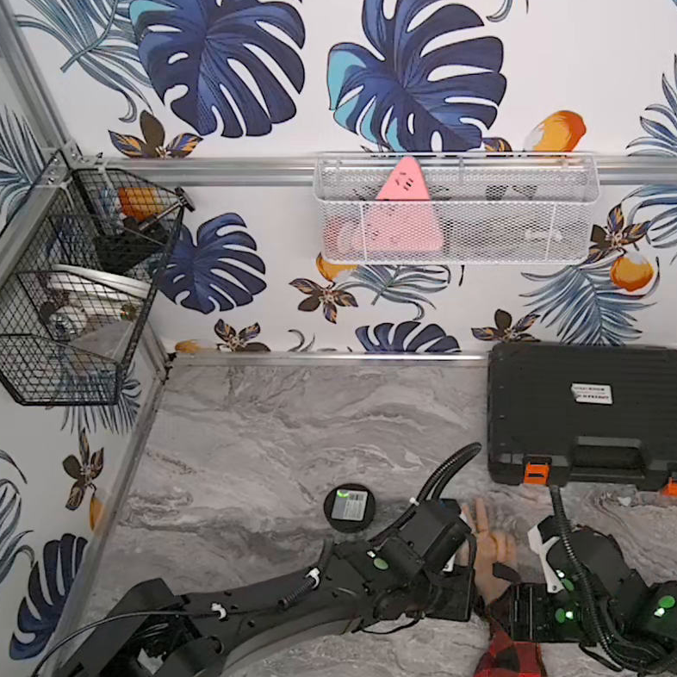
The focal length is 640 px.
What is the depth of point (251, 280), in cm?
114.6
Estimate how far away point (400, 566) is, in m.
0.680
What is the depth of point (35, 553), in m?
0.900
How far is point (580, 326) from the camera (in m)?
1.231
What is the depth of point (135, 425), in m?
1.192
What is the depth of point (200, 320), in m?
1.225
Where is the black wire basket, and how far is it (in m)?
(54, 313), 0.852 m
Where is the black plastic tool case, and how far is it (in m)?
(624, 416), 1.065 m
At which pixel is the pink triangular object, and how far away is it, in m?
(404, 208), 0.941 m
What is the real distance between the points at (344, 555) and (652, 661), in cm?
30.5
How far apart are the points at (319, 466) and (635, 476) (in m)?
0.515
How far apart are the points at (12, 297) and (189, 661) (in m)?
0.578
